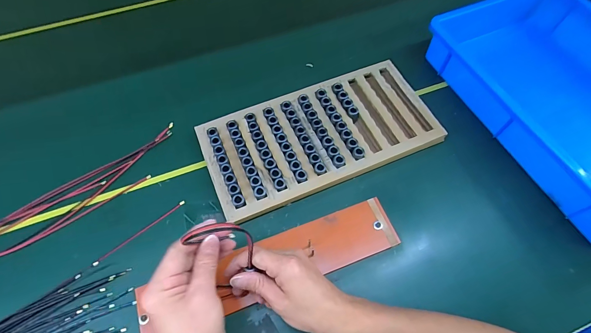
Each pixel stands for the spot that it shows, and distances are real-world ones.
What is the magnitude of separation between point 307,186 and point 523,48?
499mm

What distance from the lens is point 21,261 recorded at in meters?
0.415

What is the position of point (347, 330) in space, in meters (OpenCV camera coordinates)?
(0.055, 0.171, 0.321)

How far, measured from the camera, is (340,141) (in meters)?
0.470

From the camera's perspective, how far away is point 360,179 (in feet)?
1.525

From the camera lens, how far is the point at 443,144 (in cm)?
48.5

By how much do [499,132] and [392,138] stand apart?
0.160m

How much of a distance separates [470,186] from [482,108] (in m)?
0.128

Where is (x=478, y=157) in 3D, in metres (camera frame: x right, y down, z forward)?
(0.281, -0.014, 0.472)

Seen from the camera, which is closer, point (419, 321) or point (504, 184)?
point (419, 321)

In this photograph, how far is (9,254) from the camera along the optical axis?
0.419 m

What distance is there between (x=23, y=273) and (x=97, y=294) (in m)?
0.110

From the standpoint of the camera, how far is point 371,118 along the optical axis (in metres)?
0.488

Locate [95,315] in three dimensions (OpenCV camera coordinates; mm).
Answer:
(-251, 187, 386)

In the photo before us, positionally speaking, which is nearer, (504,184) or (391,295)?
(391,295)

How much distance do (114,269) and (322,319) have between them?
280mm

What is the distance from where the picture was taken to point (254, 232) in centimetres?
43.4

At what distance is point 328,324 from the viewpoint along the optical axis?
0.323 metres

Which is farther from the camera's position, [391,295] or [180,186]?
[180,186]

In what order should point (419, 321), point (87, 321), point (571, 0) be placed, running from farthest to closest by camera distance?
point (571, 0)
point (87, 321)
point (419, 321)

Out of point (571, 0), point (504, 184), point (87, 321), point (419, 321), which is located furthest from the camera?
point (571, 0)

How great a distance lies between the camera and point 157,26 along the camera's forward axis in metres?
0.669

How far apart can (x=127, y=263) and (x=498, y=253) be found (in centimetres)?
50.6
